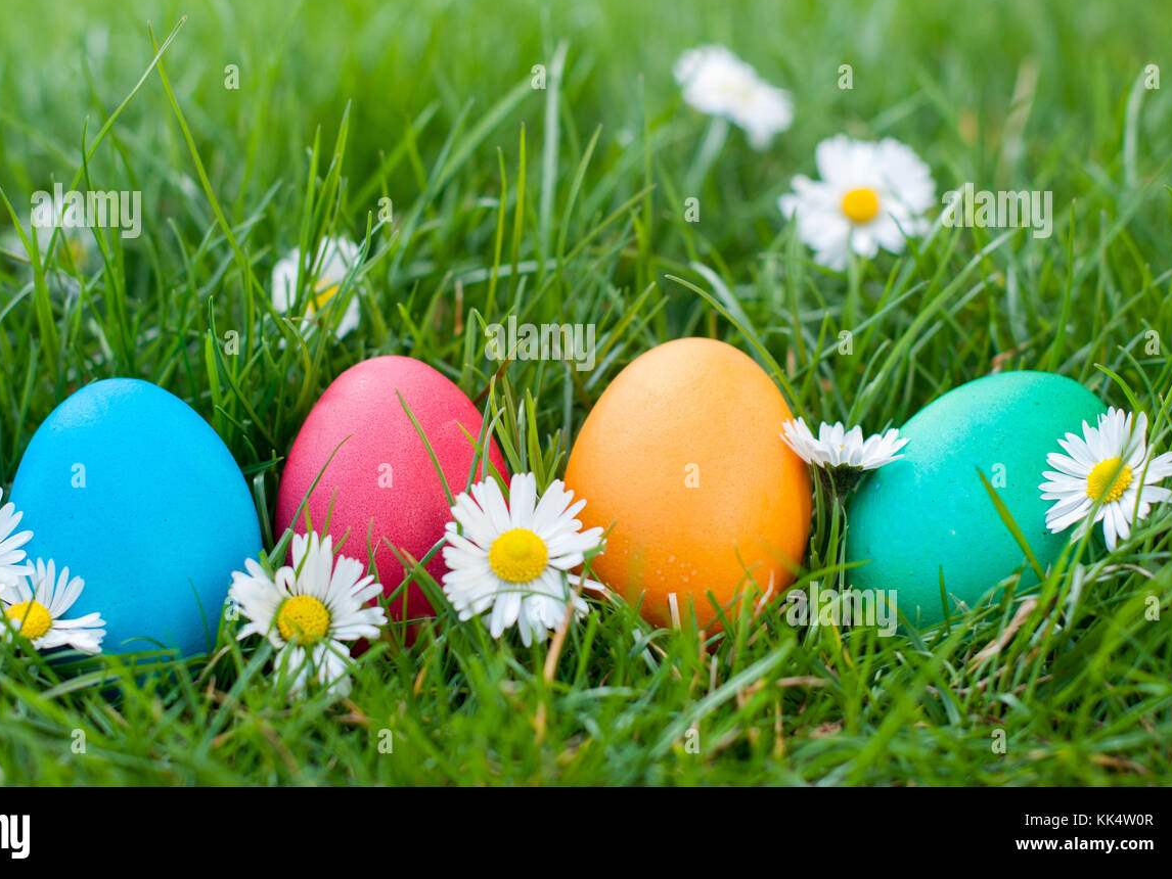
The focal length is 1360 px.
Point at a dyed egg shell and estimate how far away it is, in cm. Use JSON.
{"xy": [691, 481], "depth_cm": 24.2}
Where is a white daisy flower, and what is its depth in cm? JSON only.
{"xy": [516, 556], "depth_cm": 23.5}
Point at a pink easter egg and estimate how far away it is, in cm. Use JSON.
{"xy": [384, 470], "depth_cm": 24.5}
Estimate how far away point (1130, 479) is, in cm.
24.4
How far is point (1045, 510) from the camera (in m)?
0.245
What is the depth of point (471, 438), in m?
0.251
